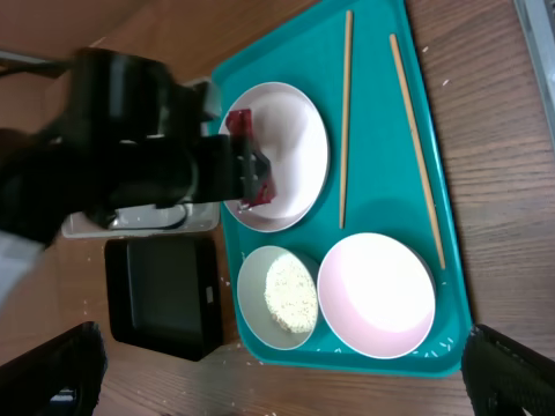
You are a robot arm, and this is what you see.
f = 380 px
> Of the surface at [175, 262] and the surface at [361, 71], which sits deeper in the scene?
The surface at [175, 262].
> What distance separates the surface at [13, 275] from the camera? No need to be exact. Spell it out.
Twenty-five centimetres.
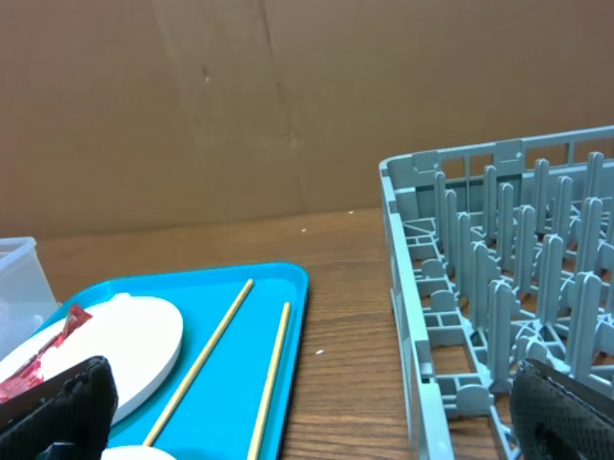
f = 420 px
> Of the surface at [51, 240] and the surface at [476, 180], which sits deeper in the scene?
The surface at [51, 240].
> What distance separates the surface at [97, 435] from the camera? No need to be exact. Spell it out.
Nine centimetres.
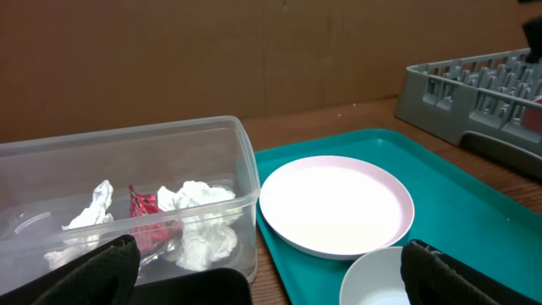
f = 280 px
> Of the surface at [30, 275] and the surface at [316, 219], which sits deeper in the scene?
The surface at [316, 219].
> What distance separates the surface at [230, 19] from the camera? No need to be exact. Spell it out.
Fifty-two centimetres.
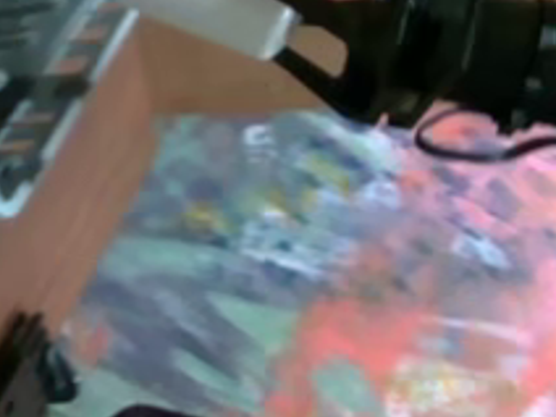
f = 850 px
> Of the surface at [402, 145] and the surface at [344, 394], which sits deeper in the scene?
The surface at [344, 394].
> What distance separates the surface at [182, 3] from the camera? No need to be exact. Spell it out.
Forty-three centimetres.
